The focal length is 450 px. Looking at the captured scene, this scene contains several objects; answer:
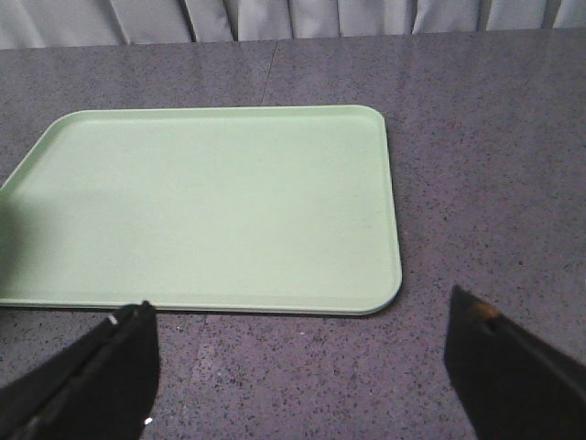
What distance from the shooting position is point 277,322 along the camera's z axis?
1.078 feet

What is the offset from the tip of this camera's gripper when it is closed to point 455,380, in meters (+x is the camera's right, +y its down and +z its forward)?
(0.037, 0.010, -0.005)

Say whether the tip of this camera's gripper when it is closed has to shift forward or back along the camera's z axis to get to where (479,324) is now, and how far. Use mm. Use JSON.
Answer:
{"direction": "back", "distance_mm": 20}

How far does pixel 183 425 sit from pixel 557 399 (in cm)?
26.0

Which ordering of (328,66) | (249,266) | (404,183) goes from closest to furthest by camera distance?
(249,266)
(404,183)
(328,66)

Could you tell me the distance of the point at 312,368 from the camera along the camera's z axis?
0.990 ft

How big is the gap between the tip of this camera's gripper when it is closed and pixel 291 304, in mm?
216

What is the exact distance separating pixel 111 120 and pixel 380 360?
1.350 feet

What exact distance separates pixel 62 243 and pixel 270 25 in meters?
0.436

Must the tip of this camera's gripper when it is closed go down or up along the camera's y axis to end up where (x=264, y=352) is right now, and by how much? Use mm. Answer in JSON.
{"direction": "down", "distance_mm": 67}

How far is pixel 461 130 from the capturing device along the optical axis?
476 mm

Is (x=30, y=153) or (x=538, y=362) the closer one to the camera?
(x=538, y=362)

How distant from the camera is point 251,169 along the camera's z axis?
0.451 m

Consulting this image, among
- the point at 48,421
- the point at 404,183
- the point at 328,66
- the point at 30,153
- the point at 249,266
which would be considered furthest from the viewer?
the point at 328,66

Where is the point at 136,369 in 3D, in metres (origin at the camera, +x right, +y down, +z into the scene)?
(-0.035, 0.036, 0.103)

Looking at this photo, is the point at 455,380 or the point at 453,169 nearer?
the point at 455,380

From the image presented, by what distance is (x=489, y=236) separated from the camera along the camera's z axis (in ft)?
1.215

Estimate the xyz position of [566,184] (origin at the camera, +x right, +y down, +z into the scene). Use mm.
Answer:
(246, -22, 406)

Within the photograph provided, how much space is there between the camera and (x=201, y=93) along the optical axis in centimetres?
57.1

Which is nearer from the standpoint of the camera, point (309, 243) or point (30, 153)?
point (309, 243)

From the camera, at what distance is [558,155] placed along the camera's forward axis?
0.435 metres

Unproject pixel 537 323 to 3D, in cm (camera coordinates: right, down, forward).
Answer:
(17.0, 7.8, 31.2)

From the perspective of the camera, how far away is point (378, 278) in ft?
1.134

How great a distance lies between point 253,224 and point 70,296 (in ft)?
0.508

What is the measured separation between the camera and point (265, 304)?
0.329 m

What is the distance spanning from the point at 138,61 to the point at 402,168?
1.397ft

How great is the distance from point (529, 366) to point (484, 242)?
309mm
